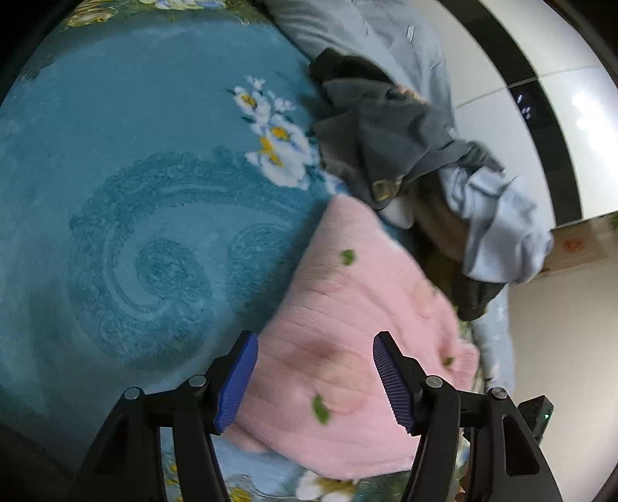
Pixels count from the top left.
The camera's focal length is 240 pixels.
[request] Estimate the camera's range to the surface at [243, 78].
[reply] Relative to the camera, the surface at [243, 78] sits at a depth of 8.4 in.
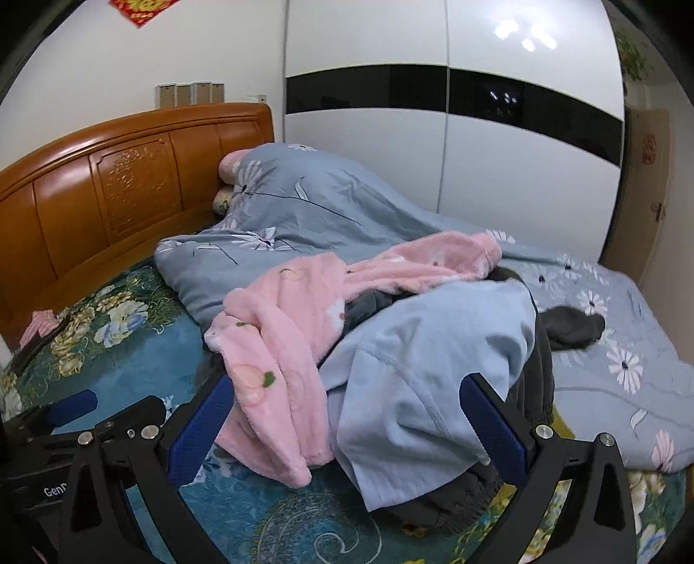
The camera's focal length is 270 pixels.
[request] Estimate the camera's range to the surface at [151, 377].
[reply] Relative to the camera, the surface at [151, 377] sits at a depth of 16.6 in.
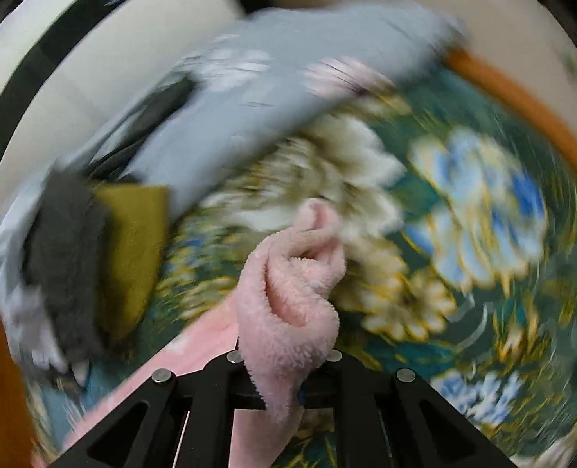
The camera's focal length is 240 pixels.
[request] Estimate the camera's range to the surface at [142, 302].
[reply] Relative to the camera, the surface at [142, 302] sits at a depth of 12.5 in.
